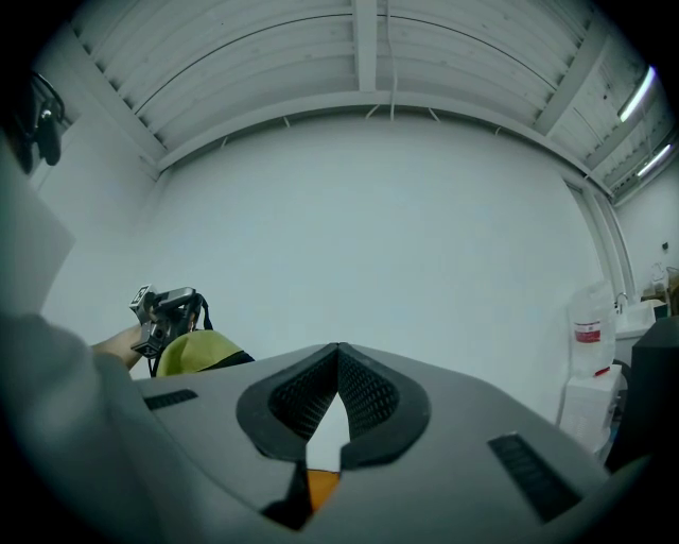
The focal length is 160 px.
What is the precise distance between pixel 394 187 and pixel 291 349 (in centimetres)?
80.0

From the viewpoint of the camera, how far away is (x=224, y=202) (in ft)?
2.427

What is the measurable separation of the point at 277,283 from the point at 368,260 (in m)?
0.359

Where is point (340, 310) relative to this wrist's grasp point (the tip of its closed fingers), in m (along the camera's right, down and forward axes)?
(0.001, 0.092, 0.444)

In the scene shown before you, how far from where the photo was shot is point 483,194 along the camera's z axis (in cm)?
64.3

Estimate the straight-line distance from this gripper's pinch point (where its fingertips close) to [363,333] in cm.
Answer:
45.5

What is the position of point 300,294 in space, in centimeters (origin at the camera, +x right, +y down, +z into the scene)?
(-15.0, 9.3, 57.4)

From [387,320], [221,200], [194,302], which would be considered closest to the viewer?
[194,302]

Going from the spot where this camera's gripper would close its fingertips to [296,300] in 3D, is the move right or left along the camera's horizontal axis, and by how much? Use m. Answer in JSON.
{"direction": "left", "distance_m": 0.158}

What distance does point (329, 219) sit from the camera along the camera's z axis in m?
0.654

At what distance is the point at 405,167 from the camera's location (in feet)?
2.327

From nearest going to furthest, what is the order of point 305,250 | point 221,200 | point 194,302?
point 194,302
point 305,250
point 221,200

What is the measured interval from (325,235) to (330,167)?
0.397 m

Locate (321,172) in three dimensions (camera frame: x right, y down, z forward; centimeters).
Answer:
(-9.9, -48.6, 73.2)

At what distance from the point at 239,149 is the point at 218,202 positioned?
1.628 feet

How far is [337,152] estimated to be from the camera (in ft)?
2.514

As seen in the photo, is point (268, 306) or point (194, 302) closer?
point (194, 302)

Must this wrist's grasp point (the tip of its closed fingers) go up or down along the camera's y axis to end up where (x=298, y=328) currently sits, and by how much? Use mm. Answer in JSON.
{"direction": "down", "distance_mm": 158}

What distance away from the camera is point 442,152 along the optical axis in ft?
2.394

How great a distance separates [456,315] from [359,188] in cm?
66.6

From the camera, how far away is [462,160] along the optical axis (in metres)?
0.708

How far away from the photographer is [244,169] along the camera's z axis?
0.800 m

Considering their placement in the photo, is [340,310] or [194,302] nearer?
[194,302]

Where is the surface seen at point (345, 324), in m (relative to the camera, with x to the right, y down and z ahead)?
(0.012, 0.190, 0.535)

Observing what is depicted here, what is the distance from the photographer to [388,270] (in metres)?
0.579

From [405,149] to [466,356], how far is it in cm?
104.2

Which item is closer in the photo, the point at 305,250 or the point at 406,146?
the point at 305,250
